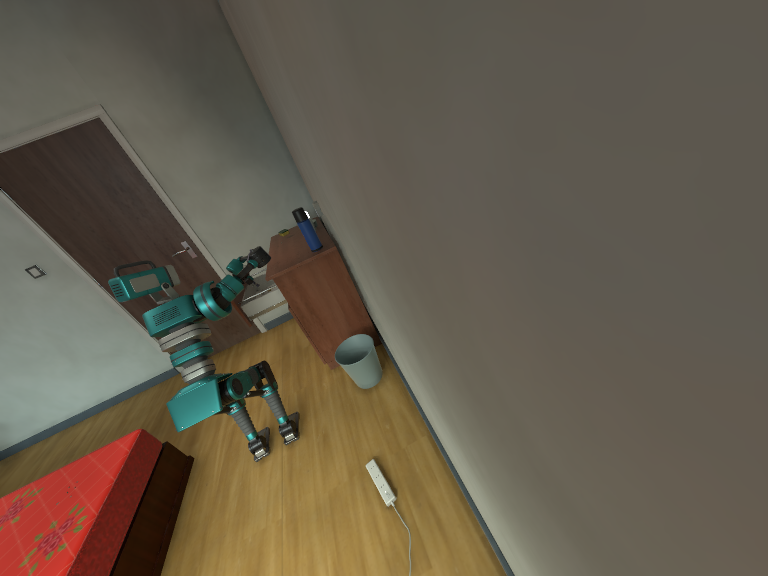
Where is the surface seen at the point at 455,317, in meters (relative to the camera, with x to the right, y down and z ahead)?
(0.063, 0.026, 0.246)

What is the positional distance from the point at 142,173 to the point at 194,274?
830 mm

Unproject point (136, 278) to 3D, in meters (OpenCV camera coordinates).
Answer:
(-1.042, -0.040, 1.184)

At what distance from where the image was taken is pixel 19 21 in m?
1.624

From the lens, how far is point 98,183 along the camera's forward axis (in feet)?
6.615

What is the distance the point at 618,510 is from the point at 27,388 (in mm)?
3963

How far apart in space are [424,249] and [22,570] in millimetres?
2016

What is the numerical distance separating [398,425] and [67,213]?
2.736m

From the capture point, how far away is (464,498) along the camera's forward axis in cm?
115.5

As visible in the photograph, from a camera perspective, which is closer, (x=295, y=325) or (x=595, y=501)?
(x=595, y=501)

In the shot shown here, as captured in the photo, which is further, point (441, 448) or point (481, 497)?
point (441, 448)

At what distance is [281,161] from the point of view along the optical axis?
2315mm

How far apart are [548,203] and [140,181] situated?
2.830 meters

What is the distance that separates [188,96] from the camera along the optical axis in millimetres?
1979

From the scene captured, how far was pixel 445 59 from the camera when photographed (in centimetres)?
10.9

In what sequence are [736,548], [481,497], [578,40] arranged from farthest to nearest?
[481,497] → [736,548] → [578,40]

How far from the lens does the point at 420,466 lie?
131.3 cm

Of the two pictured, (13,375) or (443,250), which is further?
(13,375)

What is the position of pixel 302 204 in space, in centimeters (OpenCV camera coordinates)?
(-72.5, -74.2, 249.9)

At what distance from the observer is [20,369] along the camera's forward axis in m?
2.331

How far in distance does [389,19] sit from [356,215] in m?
0.381

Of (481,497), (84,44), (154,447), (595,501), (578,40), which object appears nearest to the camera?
(578,40)

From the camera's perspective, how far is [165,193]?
2149mm
